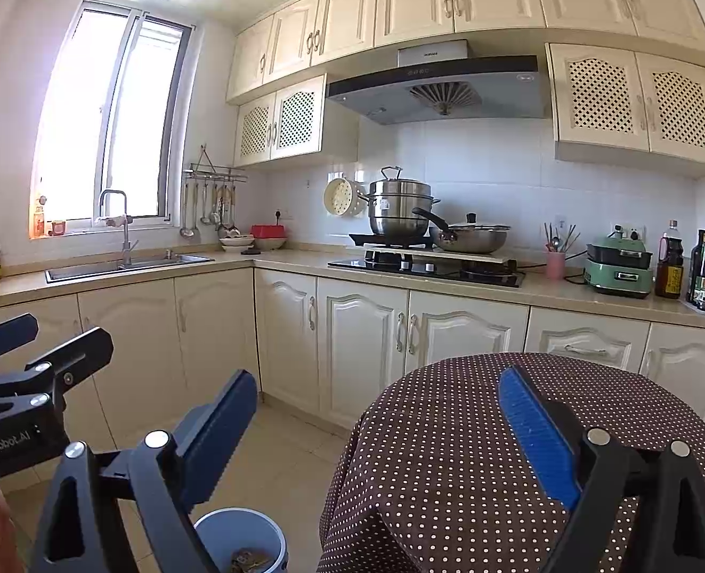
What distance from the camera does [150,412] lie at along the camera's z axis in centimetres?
112.8

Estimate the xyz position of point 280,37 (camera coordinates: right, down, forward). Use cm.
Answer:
(-45.4, -144.2, 147.8)

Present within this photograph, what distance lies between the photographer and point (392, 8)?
107.8cm

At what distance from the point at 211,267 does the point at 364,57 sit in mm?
1186

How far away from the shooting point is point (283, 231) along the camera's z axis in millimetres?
2127

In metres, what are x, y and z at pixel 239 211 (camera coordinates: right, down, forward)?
(-0.763, -0.494, 2.078)

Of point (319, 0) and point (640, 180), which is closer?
point (640, 180)

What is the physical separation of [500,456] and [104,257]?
173.9 centimetres

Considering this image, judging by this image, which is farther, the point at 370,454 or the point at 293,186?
the point at 293,186

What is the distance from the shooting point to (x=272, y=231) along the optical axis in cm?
207.2

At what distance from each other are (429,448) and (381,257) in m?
1.112

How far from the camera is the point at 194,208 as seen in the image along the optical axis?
70.85 inches

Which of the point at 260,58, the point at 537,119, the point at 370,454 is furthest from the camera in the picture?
the point at 260,58

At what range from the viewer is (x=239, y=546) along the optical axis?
678 millimetres

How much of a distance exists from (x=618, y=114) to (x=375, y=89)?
975mm

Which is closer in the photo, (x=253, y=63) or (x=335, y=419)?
(x=335, y=419)

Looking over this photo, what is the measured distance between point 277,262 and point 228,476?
957mm

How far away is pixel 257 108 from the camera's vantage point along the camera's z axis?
5.898 feet

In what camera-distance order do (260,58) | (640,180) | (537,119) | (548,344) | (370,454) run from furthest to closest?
(260,58) → (537,119) → (640,180) → (548,344) → (370,454)

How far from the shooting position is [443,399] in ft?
1.559

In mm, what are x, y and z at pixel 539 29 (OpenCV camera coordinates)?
(664, -953, 778)

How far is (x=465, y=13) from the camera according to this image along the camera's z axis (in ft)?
2.989

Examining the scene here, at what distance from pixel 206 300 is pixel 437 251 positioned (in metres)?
0.994
